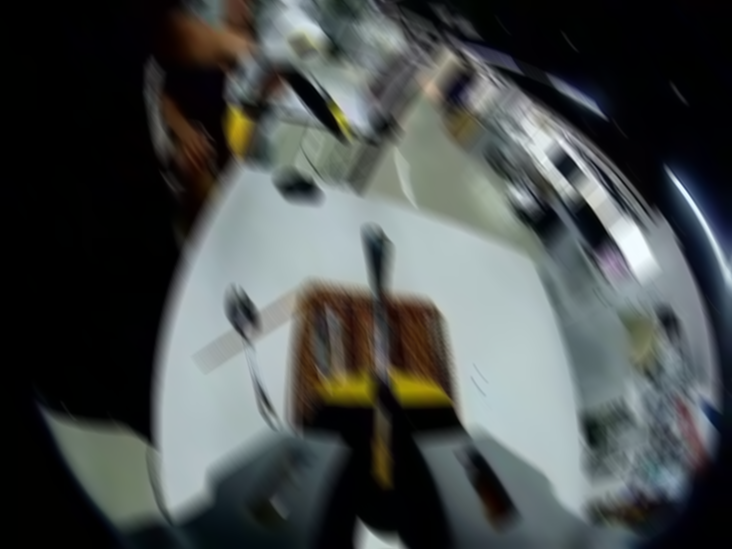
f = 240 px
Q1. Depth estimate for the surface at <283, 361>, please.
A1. The surface at <283, 361> sits about 0.323 m away.

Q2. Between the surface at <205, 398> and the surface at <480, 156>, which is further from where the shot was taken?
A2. The surface at <480, 156>, I'd say.

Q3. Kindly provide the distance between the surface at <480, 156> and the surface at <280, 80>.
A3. Around 5.318 m, point to point.

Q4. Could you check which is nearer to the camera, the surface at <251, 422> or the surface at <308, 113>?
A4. The surface at <251, 422> is closest.

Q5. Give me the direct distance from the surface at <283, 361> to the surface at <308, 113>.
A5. About 0.545 m.

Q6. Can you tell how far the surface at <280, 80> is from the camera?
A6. Somewhere near 0.250 m.

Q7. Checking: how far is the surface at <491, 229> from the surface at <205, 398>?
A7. About 3.305 m.

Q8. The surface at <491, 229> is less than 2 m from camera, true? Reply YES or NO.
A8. NO.

